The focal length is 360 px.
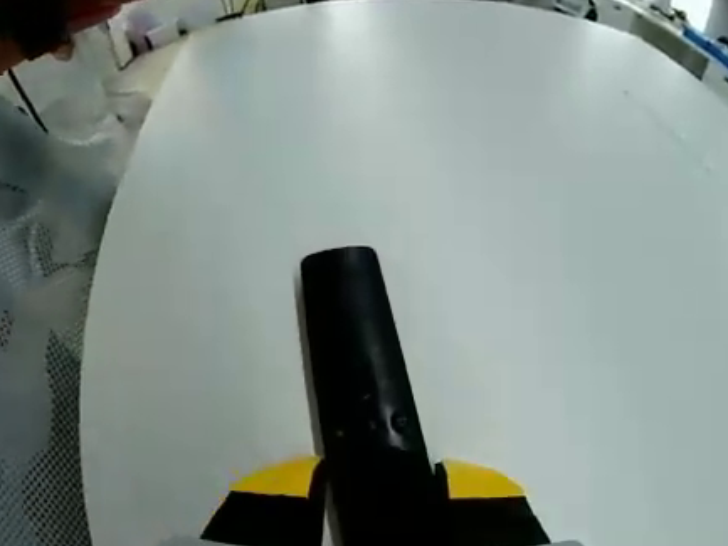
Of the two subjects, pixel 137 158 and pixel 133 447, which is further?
pixel 137 158

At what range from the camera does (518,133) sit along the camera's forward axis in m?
0.249

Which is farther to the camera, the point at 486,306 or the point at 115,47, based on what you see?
the point at 115,47

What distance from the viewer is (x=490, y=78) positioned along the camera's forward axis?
0.309 m

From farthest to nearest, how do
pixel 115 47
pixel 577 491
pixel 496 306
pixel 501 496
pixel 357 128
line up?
pixel 115 47
pixel 357 128
pixel 496 306
pixel 577 491
pixel 501 496

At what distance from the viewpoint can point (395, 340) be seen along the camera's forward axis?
0.136 m

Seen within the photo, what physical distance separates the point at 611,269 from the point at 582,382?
0.255ft

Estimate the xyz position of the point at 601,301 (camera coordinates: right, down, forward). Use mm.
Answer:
(129, 14, 163)

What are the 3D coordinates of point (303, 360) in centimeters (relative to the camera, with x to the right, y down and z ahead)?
(-2.7, 3.9, 15.3)

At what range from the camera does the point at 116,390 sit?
0.468 feet

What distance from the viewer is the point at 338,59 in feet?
1.100

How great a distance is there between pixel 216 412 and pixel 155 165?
0.210 meters

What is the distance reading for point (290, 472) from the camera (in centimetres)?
9.1

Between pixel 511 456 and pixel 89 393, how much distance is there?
0.691 feet

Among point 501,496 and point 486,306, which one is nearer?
point 501,496

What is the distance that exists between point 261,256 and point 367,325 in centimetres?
8.1

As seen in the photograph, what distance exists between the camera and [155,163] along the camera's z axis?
24.4cm

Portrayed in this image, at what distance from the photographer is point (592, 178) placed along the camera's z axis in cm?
22.0

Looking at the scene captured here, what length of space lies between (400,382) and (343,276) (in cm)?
4.9

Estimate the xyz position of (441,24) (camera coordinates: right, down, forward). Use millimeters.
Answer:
(111, -371, 424)

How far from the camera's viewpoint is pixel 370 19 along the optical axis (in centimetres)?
43.7

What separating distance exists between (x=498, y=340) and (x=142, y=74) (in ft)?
10.354

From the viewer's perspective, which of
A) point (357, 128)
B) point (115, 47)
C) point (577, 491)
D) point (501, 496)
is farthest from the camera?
point (115, 47)
